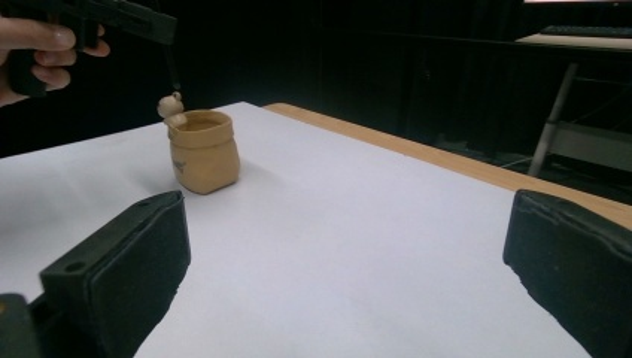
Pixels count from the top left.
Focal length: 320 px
The 3D distance between the spot at [339, 224] and the spot at [477, 152] comes to six feet.
The spot at [264, 78] is at a depth of five feet.
From the lens, the spot at [339, 224] is about one foot away.
The camera sees the spot at [477, 152] at a depth of six feet.
Of the two, the spot at [221, 321] and the spot at [427, 114], the farther is the spot at [427, 114].
